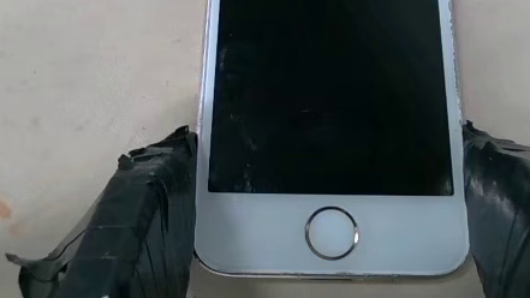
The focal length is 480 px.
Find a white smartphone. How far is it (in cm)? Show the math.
Pixel: (329, 152)
Opposite edges: (206, 52), (453, 52)
Size in the image = 453 - 206 = 247 px
Actual size: about 5.4 cm
Depth = focal length * actual size / size in the image = 480 * 5.4 / 247 = 10.5 cm
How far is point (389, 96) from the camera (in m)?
0.100
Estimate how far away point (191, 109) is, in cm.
10.8
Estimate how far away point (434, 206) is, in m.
0.093
